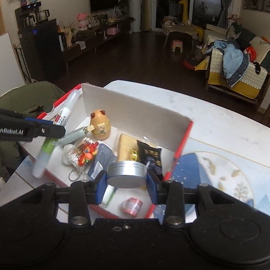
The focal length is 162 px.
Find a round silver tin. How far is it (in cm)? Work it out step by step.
Position in the image: (126, 172)
Endpoints: (107, 174), (146, 174)
Apparent span = 146 − 107 = 39 px
Actual span ≈ 3.3 cm
Distance from the camera = focal length × actual span ÷ apparent span = 162 × 3.3 ÷ 39 = 13.7 cm
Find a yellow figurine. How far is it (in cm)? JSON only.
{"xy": [100, 125], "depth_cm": 35.5}
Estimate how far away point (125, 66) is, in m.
2.314
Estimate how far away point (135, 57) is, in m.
2.548
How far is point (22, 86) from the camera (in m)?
0.550
